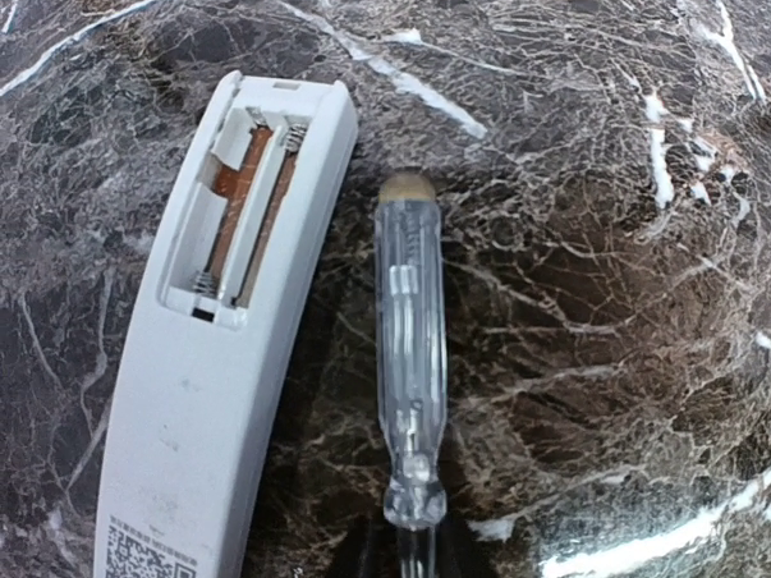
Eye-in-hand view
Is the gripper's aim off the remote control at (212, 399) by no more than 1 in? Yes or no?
No.

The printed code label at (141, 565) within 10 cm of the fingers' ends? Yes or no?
Yes.

